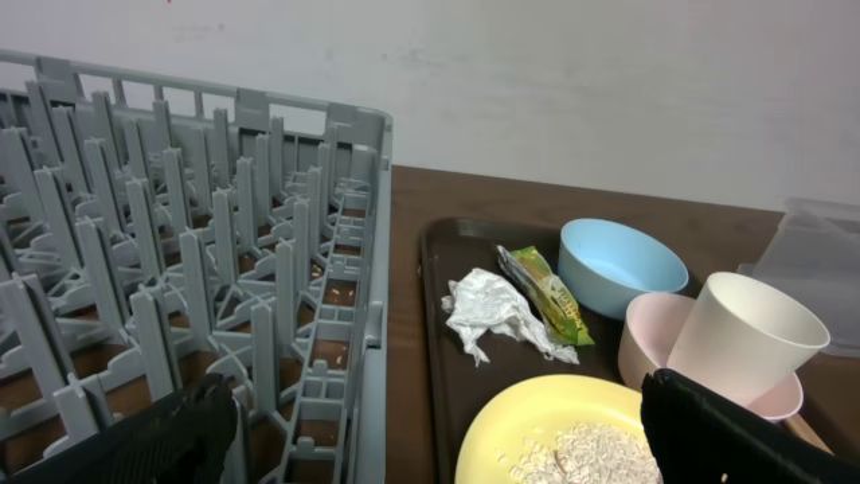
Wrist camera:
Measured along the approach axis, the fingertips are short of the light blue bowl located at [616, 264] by 33.4 cm.
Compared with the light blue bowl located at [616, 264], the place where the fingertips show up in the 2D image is lower.
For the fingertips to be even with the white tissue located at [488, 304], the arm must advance 21.6 cm.
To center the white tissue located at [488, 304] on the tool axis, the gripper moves 4.3 cm to the right and 12.2 cm down.
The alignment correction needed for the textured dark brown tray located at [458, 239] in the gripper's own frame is 2.7 cm to the right and 13.0 cm down.
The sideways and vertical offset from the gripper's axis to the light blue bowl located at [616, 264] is 19.3 cm to the right and 15.1 cm down.
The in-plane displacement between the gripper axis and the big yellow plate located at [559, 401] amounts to 8.6 cm to the right and 15.3 cm down.
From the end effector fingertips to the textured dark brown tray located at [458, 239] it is 37.4 cm.
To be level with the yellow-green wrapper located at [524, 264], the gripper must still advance 30.4 cm.
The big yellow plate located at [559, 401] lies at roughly 29.4 cm from the camera.
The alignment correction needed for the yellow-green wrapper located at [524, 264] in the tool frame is 8.9 cm to the right and 13.4 cm down.
